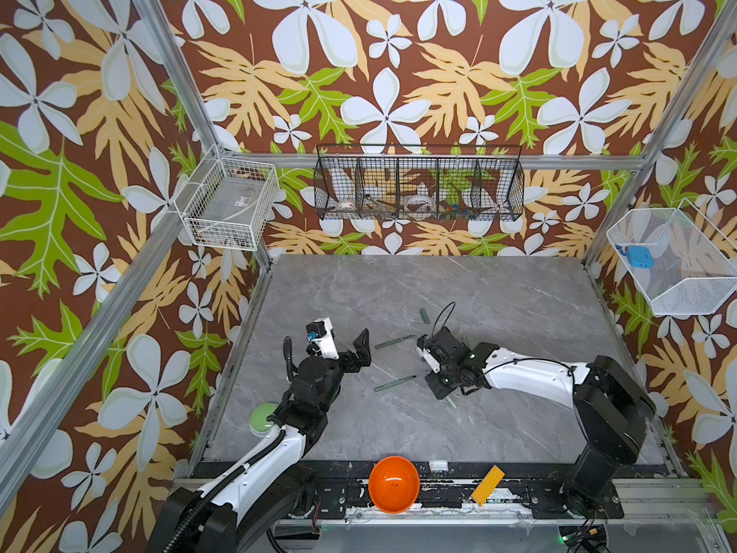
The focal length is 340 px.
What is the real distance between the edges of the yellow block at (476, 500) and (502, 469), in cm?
9.0
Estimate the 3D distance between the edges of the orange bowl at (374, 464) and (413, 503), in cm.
11.4
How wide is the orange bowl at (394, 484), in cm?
11.2
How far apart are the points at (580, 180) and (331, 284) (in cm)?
85.4
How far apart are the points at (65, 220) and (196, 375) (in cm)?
47.1
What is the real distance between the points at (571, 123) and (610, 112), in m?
0.091
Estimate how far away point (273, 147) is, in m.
0.934
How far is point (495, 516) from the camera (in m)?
0.746
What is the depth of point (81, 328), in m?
0.552
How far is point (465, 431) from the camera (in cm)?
85.8
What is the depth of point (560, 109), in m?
0.857
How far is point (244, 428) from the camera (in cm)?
85.4
